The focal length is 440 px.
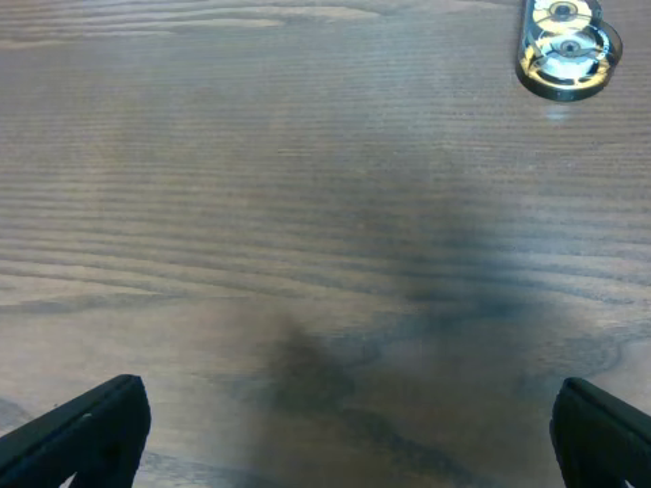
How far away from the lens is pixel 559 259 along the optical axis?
17.6cm

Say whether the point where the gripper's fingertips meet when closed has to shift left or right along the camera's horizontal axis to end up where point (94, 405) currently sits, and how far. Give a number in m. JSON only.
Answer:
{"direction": "left", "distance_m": 0.045}

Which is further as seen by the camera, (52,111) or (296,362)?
(52,111)

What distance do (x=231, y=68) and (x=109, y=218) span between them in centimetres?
11.2

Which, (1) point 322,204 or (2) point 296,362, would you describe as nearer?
(2) point 296,362

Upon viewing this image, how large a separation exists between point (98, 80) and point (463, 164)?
232 millimetres

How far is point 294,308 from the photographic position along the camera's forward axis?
0.620 ft

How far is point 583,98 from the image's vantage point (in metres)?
0.209

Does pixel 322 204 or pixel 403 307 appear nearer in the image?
pixel 403 307

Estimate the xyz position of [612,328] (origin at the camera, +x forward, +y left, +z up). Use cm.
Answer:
(16.1, -10.9, -3.2)

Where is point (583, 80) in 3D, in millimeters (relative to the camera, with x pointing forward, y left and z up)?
(207, -126, 79)

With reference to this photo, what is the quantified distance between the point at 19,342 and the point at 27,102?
6.43 inches

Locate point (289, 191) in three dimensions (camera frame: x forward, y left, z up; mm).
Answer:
(217, 17, 25)

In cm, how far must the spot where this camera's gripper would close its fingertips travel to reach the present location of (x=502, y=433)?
8.9

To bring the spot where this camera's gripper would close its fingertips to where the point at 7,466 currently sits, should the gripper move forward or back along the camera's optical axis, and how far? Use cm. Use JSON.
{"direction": "back", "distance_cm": 3.4}

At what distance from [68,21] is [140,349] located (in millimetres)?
261

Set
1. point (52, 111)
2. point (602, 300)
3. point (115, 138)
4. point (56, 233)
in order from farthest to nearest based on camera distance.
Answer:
point (52, 111)
point (115, 138)
point (56, 233)
point (602, 300)

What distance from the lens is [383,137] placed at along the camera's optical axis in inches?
8.71

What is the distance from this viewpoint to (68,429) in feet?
0.238

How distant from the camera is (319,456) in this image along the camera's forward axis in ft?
0.529

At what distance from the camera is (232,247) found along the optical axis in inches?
8.21

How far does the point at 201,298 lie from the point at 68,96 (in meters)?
0.176

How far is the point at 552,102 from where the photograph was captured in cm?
21.2

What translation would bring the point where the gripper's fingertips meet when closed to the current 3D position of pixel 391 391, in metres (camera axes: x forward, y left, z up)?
(0.071, -0.021, -0.022)

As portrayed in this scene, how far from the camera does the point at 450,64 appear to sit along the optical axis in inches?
9.26

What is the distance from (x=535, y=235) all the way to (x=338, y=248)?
0.085m

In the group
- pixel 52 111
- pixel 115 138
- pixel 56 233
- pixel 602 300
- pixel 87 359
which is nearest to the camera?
pixel 602 300
